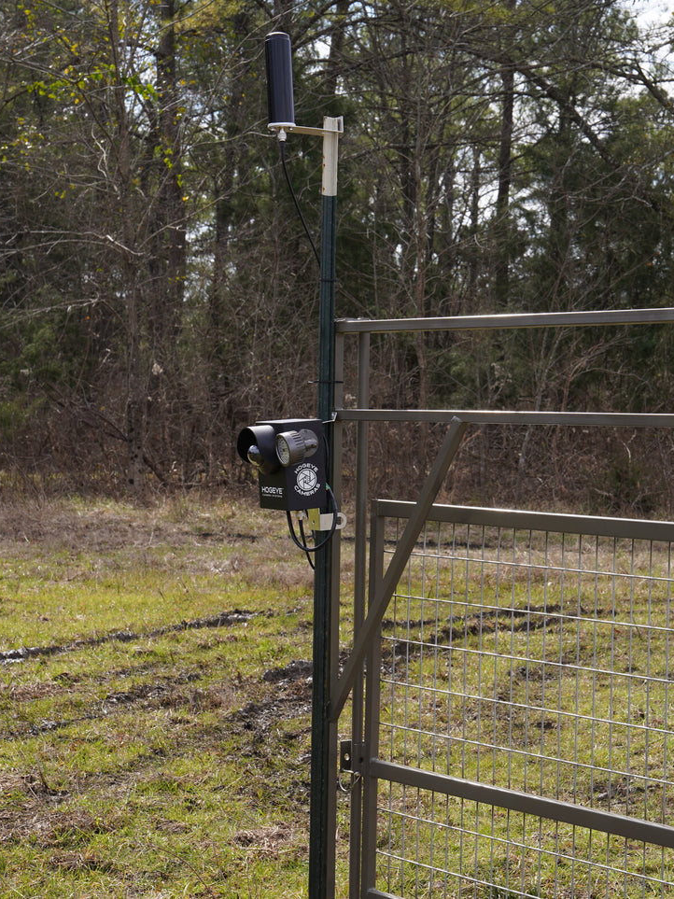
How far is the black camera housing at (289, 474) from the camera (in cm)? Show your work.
Endpoints: (282, 419), (282, 510)
Actual size ≈ 25.2 cm
Size in pixels = 510 - 419 = 91 px
Focal length ≈ 1050 px
Depth = focal length · actual size / size in pixels = 1050 · 25.2 / 91 = 290.8 cm
